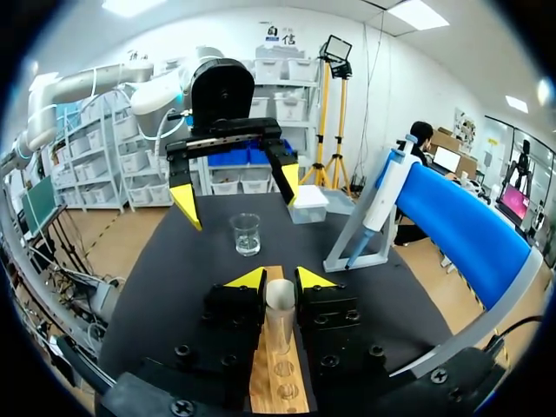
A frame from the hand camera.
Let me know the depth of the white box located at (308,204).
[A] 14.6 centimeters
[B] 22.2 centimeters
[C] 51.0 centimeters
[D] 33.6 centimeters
[C] 51.0 centimeters
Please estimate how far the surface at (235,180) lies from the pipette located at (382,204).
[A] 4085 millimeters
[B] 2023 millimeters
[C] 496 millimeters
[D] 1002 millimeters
[B] 2023 millimeters
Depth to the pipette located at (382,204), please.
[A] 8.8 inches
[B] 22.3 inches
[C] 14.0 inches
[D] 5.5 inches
[A] 8.8 inches
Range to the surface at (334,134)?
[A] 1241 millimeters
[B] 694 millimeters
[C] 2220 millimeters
[C] 2220 millimeters
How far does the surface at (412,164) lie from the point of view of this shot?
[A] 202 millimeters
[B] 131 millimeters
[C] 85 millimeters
[A] 202 millimeters
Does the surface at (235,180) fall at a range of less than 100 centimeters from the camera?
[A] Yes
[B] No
[B] No
